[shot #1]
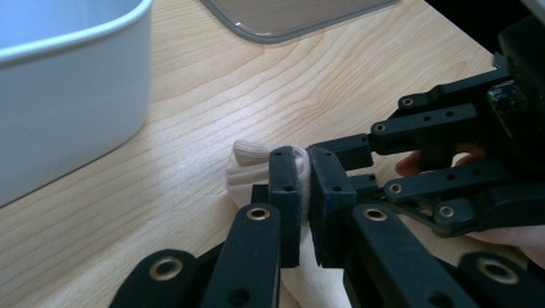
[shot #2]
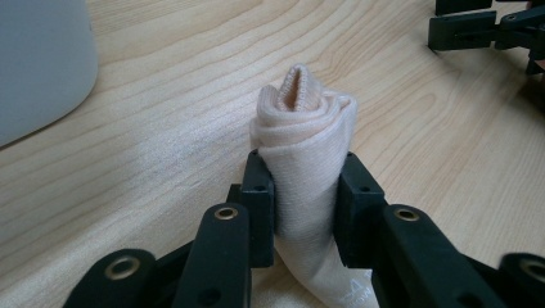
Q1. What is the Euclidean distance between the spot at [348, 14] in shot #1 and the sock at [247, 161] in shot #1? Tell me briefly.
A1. Roughly 10.6 inches.

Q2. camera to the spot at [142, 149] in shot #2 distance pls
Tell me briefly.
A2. Maybe 4.6 inches.

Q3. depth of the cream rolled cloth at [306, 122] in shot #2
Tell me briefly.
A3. Maybe 3.2 inches.

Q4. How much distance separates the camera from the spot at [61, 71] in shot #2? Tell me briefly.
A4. About 3.6 inches.

